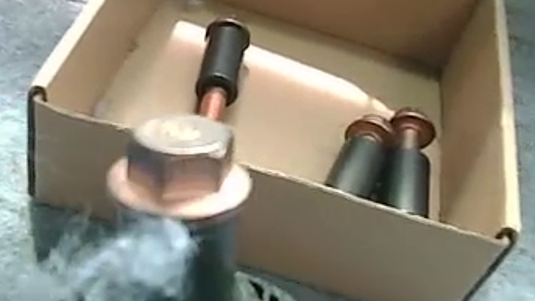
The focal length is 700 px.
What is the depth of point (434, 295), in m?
0.23
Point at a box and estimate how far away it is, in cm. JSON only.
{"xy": [357, 27], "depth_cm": 33.8}
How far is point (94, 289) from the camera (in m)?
0.10
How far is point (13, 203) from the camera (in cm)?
24.2
